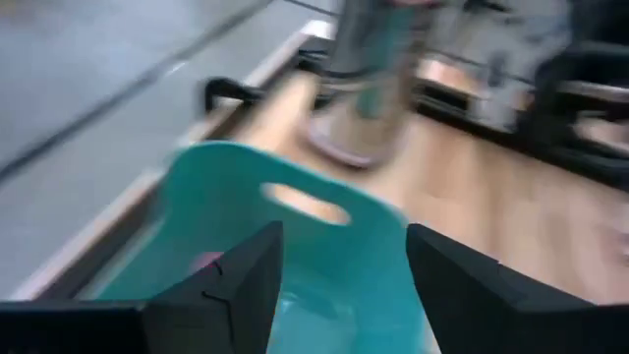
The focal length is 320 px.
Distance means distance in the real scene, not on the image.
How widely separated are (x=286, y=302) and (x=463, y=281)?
0.239 meters

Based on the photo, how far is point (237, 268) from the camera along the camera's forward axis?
0.234 feet

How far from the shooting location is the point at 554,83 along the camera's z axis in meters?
0.368

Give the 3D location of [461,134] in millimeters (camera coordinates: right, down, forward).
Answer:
(217, -68, 476)

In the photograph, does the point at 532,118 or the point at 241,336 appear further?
the point at 532,118

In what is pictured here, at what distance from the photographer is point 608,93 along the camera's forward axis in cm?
32.7

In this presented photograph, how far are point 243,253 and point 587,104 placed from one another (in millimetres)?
429

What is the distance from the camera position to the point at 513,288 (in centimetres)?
6.3

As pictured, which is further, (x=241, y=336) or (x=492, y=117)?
(x=492, y=117)

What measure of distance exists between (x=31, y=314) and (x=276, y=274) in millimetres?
63

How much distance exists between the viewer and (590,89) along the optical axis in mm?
341

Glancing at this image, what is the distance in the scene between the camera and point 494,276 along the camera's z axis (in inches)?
2.66

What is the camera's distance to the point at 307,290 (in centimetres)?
29.3

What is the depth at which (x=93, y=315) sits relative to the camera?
35 millimetres

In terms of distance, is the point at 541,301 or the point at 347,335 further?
the point at 347,335

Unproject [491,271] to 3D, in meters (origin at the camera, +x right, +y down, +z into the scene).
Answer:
(0.039, 0.021, 0.070)

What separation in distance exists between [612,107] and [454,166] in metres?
0.168
